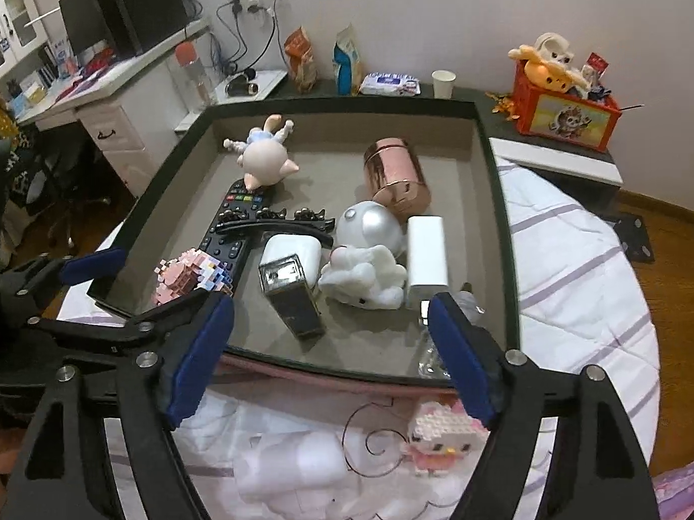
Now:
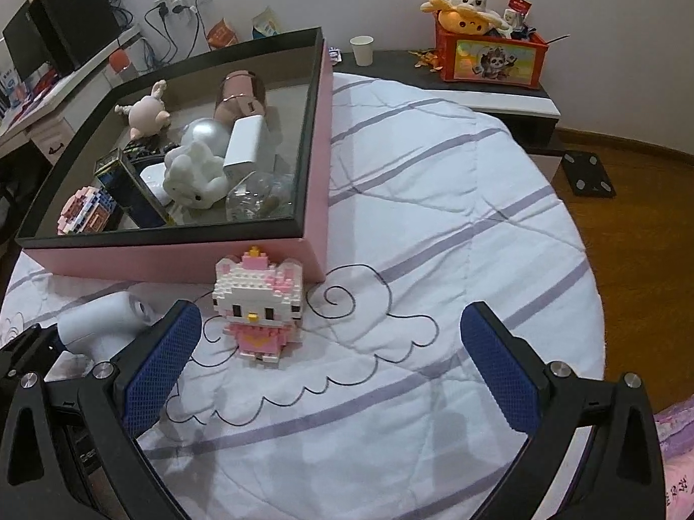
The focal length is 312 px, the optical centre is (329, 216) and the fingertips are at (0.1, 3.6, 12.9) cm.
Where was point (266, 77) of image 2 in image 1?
[413, 143]
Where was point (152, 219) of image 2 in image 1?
[309, 323]
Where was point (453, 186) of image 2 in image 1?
[590, 314]
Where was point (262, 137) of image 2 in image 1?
[443, 246]
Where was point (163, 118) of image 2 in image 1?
[289, 170]
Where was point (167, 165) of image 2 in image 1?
[332, 262]
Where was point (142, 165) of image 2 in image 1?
[268, 231]
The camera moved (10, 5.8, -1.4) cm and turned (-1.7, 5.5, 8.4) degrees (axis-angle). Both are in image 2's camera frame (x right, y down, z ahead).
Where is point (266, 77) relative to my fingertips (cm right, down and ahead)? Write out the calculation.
Match in image 1: (413, 143)
Lens distortion: too large to triangulate
Estimated depth ≈ 30.2 cm
Right of the camera ≈ -6.7 cm
Down from the camera ≈ -14.7 cm
Offset = (right, down, depth) - fingertips = (-6.7, -14.7, 30.2) - (0.1, 3.6, 12.9) = (-6.8, -18.3, 17.3) cm
Would closing now pinch that exact spot? no
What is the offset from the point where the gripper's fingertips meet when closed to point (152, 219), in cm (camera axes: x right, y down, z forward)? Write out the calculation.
Match in image 1: (309, 323)
Lens distortion: too large to triangulate
Estimated depth ≈ 18.6 cm
Right of the camera ≈ -11.9 cm
Down from the camera ≈ 0.2 cm
Offset = (right, down, depth) - fingertips = (-11.9, 0.2, 18.6) - (0.1, 3.6, 12.9) = (-12.0, -3.4, 5.7) cm
Would closing now pinch that exact spot? no
